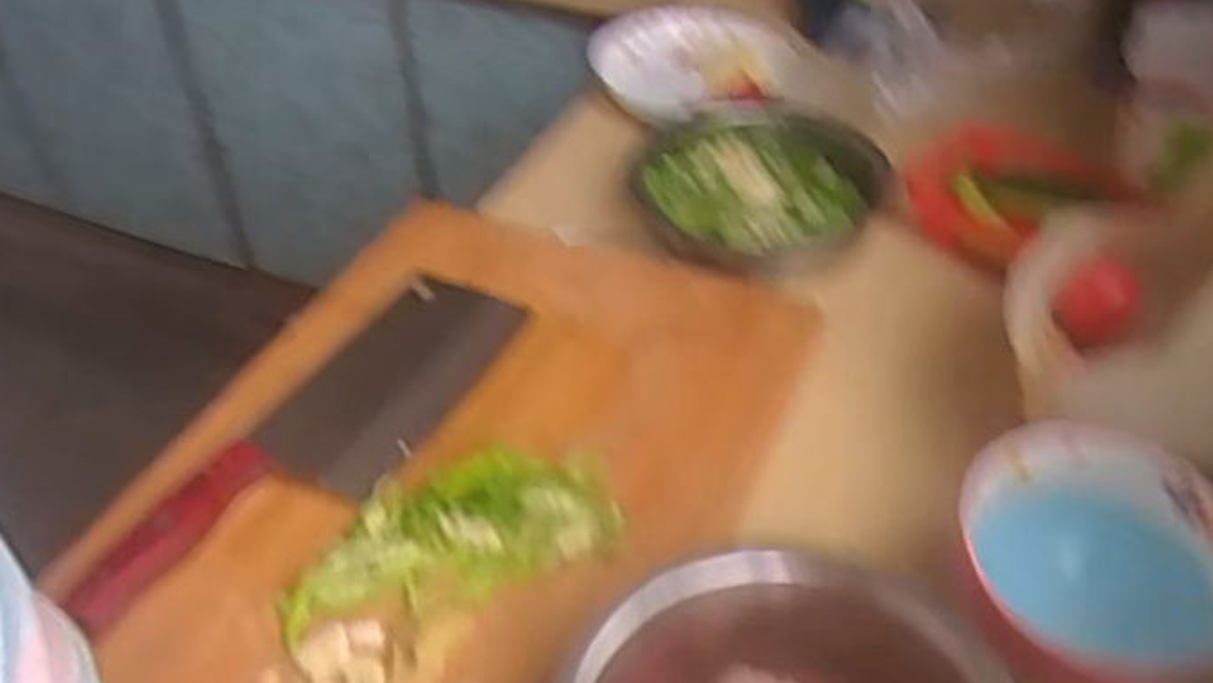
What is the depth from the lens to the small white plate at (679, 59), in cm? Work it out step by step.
Edge pixels: (596, 82), (782, 32)
True size across the line of sight ≈ 16.8 cm
Size in the image = √((782 - 596)² + (82 - 32)²) = 193 px
Focal length ≈ 1090 px
Depth = focal length × true size / size in the image = 1090 × 16.8 / 193 = 94.9 cm
